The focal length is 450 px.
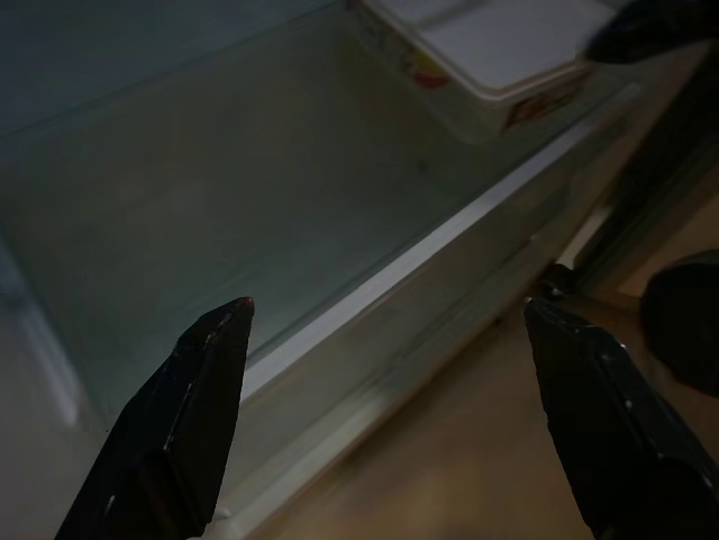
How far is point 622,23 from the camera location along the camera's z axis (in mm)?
235

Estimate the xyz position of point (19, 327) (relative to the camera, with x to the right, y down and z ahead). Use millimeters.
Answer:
(-160, 27, 209)

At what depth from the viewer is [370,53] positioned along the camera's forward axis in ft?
1.198

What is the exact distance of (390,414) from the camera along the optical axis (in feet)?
1.733

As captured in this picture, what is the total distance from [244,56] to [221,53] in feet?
0.064

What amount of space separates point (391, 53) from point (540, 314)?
1.000ft

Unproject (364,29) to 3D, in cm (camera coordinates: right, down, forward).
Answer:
(0.4, -19.0, 35.2)

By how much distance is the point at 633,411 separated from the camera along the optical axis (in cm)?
6.9

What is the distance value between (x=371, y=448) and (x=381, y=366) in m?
0.144

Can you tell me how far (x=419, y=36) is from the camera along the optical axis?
1.034 feet

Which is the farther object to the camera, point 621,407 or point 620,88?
point 620,88

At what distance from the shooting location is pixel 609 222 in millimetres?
518

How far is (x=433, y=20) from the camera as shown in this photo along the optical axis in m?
0.318

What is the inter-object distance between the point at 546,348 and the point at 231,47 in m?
0.387

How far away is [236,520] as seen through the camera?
39.6 cm

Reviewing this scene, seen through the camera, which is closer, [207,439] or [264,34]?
[207,439]

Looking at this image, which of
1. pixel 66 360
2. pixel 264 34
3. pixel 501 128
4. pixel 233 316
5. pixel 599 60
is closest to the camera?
pixel 233 316

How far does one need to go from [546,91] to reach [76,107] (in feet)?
1.126

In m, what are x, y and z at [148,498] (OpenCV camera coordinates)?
(-0.031, 0.034, 0.066)

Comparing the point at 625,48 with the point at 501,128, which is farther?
the point at 501,128

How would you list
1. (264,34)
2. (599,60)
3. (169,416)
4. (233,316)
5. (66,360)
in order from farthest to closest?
(264,34)
(599,60)
(66,360)
(233,316)
(169,416)

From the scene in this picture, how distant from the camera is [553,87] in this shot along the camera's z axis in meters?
0.309
